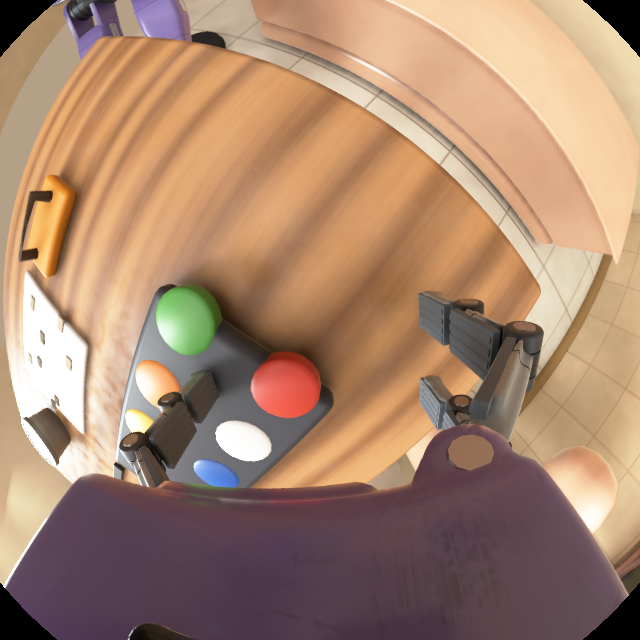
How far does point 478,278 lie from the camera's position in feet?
0.50

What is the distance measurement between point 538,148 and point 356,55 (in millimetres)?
760

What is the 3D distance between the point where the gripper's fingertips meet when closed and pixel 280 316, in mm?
42

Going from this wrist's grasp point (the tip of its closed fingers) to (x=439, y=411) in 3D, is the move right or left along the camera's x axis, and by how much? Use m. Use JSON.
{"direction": "right", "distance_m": 0.068}

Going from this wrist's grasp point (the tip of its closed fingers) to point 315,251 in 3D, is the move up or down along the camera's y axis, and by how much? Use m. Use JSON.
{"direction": "up", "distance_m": 0.072}

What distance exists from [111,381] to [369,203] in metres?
0.27

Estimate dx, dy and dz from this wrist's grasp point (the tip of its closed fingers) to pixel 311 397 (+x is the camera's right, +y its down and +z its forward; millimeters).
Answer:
(-2, 17, 3)

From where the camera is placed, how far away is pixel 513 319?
0.526 feet

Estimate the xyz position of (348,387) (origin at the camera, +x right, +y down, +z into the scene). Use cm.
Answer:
(2.1, 4.9, 17.6)

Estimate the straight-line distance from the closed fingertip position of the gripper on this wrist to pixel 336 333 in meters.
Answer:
0.03

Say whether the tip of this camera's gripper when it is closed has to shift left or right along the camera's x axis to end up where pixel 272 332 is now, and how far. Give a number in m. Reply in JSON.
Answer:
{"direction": "left", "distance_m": 0.028}

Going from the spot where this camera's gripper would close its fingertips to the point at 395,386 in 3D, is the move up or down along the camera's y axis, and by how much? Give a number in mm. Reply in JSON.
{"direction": "down", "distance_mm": 20}

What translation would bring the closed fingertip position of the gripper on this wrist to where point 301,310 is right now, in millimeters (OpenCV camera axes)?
(-8, -36, 15)

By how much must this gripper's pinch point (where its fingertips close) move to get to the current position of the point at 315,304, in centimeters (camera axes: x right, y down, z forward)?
(0.1, -4.0, 1.4)

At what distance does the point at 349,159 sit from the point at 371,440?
21.2 centimetres

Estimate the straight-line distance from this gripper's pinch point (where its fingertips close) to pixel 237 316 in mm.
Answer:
63

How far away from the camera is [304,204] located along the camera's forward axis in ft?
0.46

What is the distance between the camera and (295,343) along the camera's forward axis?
16.6 cm

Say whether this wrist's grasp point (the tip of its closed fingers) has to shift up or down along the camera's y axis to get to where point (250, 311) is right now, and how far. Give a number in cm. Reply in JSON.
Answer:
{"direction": "up", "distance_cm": 3.6}

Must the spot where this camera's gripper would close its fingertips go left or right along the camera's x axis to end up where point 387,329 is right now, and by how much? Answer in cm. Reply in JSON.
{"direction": "right", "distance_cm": 4.9}
